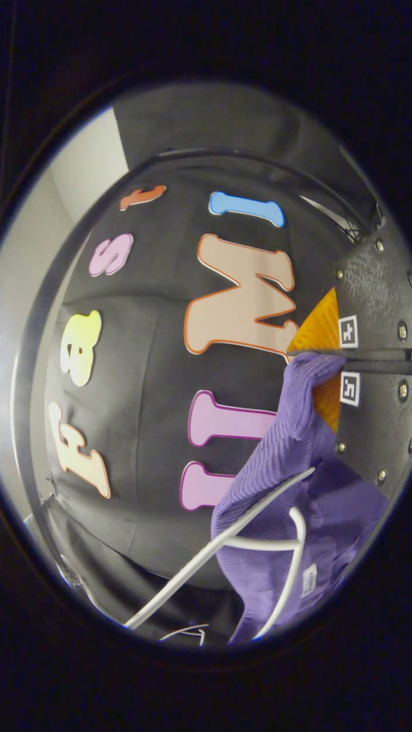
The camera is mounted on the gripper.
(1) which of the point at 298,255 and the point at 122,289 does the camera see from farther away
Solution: point at 122,289
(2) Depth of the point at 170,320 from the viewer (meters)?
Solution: 0.411
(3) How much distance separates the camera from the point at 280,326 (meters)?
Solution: 0.372
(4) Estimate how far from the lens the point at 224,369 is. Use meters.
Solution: 0.382
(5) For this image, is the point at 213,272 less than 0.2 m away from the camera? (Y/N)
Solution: N
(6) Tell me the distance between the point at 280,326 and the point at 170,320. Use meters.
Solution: 0.280
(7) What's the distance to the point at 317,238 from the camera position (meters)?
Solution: 0.393
